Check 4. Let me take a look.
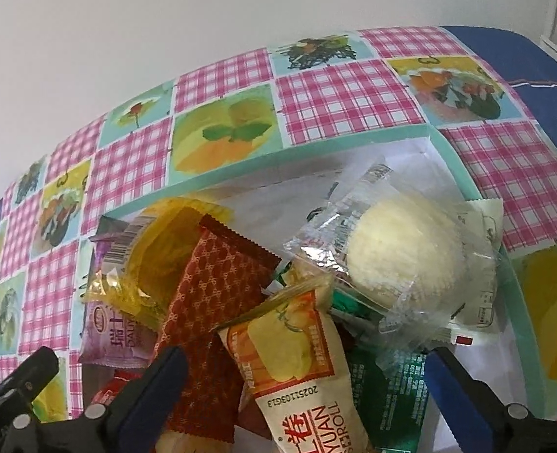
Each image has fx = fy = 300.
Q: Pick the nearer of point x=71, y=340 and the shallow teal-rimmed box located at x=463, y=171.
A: The shallow teal-rimmed box located at x=463, y=171
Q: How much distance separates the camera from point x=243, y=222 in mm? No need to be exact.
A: 224 millimeters
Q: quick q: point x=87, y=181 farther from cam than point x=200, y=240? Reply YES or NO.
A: YES
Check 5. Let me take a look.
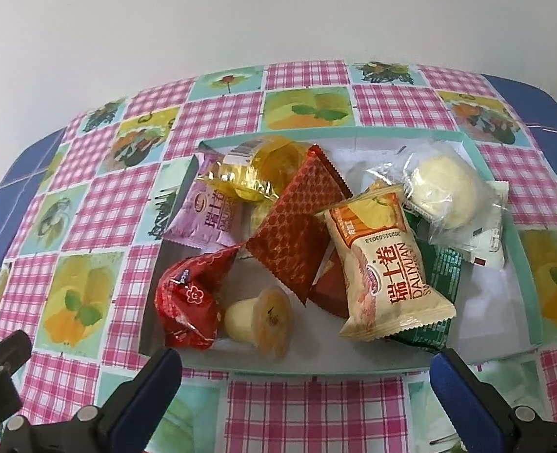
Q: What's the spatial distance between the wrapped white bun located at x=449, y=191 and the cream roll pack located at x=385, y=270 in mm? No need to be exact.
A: 83 millimeters
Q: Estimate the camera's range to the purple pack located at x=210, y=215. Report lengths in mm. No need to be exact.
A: 238 millimeters
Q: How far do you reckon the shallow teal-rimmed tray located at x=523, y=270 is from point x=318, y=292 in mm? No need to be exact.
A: 164 millimeters
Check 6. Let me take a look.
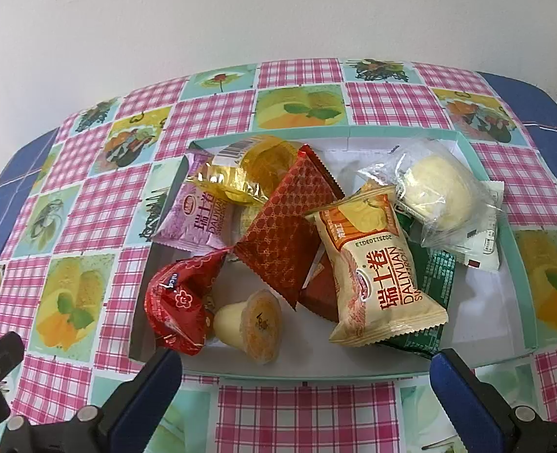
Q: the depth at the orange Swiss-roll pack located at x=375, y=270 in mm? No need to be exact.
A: 149 millimeters
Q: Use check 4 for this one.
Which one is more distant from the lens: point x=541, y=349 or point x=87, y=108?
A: Point x=87, y=108
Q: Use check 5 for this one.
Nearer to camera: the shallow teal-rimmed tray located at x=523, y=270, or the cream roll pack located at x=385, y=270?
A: The cream roll pack
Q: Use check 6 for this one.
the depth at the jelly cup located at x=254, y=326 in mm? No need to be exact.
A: 174 millimeters
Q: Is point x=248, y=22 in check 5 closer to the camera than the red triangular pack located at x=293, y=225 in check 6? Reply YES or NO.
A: NO
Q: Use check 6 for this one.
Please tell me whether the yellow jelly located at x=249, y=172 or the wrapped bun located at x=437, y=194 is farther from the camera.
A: The yellow jelly
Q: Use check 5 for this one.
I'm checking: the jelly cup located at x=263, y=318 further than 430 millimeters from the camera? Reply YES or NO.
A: NO
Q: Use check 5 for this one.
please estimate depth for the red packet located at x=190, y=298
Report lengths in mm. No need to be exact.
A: 186 millimeters
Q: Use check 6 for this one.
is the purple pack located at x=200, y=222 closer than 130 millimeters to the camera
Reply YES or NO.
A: NO
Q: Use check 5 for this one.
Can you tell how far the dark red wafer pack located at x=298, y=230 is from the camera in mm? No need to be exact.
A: 201 millimeters
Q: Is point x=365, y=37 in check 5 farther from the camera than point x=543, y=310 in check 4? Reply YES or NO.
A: YES
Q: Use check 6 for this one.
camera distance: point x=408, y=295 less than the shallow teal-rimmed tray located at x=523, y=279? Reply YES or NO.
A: YES
